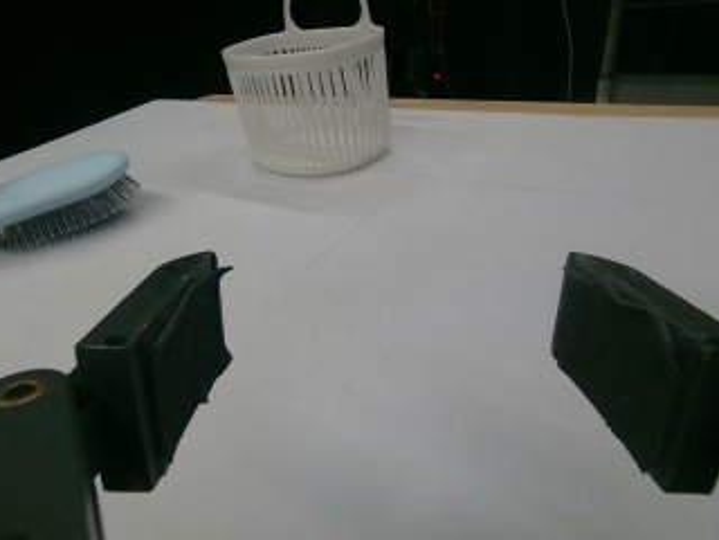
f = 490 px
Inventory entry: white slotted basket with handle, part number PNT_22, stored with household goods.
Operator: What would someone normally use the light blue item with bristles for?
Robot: Brushing and detangling hair
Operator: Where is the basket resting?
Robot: The basket is on the white-covered table.
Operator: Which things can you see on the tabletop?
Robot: A hairbrush and a basket
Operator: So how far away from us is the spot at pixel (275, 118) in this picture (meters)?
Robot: 0.364
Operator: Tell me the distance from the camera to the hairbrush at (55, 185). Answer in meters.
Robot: 0.345
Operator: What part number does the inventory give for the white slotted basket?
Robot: The inventory gives its part number as PNT_22.
